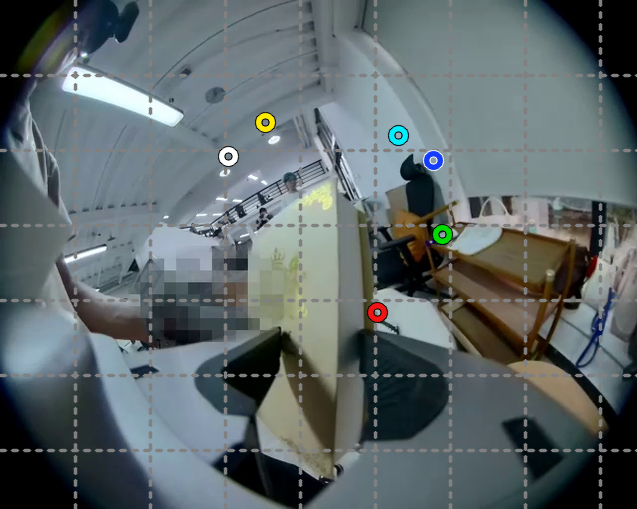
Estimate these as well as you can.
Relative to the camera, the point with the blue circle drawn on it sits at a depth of 81.7 centimeters.
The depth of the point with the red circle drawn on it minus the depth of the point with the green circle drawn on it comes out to 17.0 centimeters.
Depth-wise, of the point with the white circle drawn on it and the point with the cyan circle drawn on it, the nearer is the point with the cyan circle drawn on it.
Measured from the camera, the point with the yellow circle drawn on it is 174.1 centimeters away.
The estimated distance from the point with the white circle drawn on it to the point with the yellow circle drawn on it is 81.1 centimeters.
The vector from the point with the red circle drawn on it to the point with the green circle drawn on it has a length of 56.8 centimeters.
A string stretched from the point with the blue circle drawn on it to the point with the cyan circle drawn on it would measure 44.1 centimeters.
